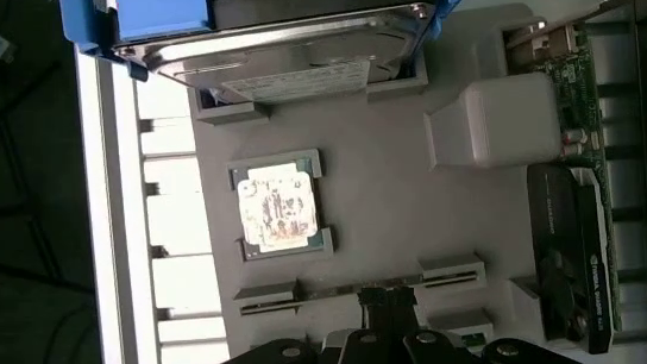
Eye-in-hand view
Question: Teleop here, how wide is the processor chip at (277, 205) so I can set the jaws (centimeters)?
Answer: It's about 4.3 centimeters across.

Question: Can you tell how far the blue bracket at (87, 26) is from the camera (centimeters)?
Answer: Close to 12.9 centimeters.

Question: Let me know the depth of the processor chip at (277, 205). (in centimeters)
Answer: Roughly 27.1 centimeters.

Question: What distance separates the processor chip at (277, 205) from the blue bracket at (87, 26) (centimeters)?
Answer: About 15.8 centimeters.

